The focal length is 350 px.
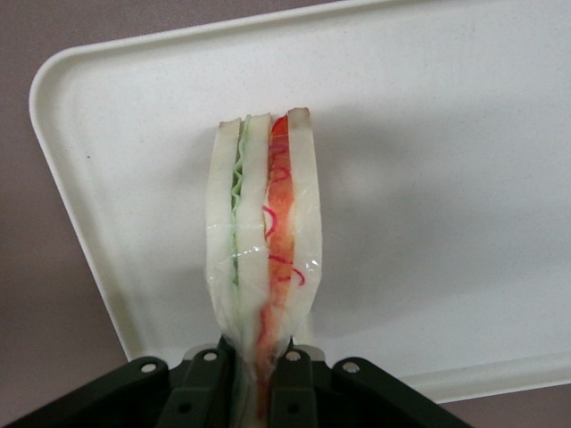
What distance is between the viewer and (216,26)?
0.549 feet

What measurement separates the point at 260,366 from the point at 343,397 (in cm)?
3.6

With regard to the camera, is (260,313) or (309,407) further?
(260,313)

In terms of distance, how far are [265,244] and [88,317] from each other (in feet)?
0.528

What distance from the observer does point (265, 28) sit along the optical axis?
0.572 ft

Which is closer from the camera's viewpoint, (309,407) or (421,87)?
(309,407)

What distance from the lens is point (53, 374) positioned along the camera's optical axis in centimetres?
24.6

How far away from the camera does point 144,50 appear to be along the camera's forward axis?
175mm

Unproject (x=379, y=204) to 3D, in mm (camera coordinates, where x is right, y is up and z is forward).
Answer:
(56, 9, 210)

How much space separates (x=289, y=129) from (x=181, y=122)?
0.198 ft

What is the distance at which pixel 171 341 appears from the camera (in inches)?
9.35

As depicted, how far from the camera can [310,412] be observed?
8.5 centimetres

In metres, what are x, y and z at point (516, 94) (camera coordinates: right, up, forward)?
(0.128, 0.069, 0.192)

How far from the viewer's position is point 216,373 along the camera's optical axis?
4.24 inches

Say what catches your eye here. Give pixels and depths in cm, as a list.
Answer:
- cream tray [429, 116]: 19.4 cm

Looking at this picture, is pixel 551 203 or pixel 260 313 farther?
pixel 551 203

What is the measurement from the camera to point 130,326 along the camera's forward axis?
0.749ft

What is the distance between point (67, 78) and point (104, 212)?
0.243 feet
